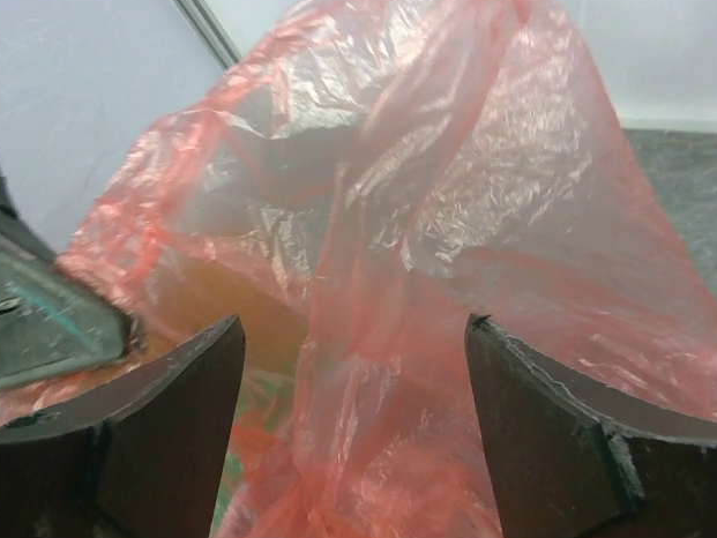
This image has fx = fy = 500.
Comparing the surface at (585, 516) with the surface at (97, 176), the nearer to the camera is the surface at (585, 516).
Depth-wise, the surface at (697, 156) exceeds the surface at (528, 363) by forty-one centimetres.
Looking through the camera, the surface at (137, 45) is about seventy-three centimetres away.
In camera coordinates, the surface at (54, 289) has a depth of fourteen centimetres.
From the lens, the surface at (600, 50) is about fifty-four centimetres away.
